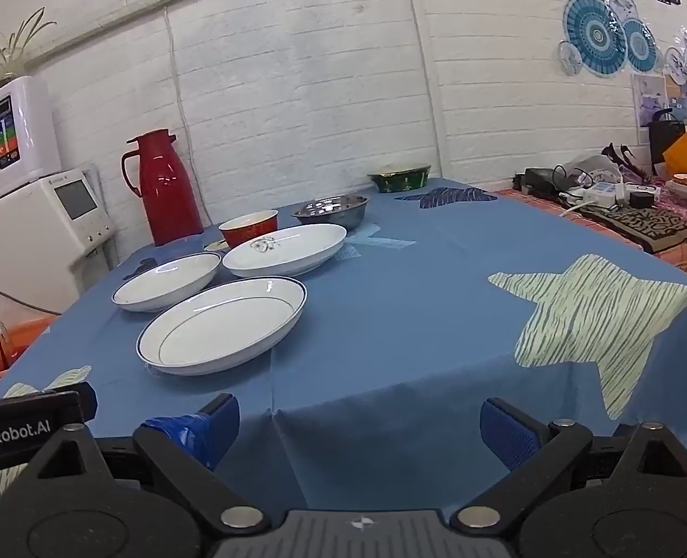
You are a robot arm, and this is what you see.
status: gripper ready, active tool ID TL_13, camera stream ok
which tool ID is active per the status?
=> TL_13
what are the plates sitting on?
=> The plates are on a table covered with a blue tablecloth.
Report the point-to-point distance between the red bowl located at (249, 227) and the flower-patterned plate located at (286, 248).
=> Roughly 3.0 inches
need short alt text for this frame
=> Gripper view of a table set with dishes and a red thermos against a white brick wall.
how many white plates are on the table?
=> There are three white plates on the table.
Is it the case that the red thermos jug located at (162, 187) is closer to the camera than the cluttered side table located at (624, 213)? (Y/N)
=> N
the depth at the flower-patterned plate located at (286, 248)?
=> Roughly 24.7 inches
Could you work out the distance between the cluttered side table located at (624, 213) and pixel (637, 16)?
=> Roughly 39.7 inches
